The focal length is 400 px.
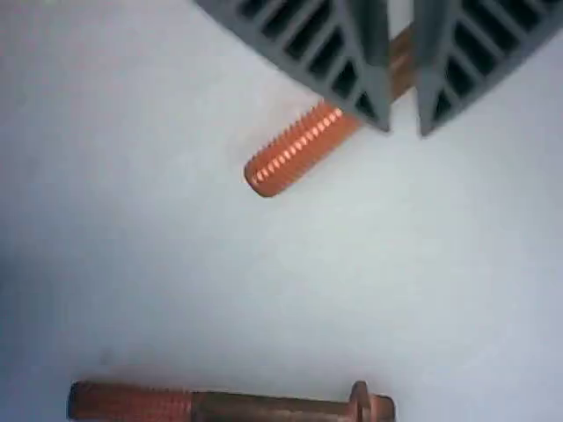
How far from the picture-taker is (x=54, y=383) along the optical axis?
183mm

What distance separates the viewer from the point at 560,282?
0.562 feet

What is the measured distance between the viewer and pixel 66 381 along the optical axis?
0.183m

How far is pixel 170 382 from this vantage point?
0.176 meters

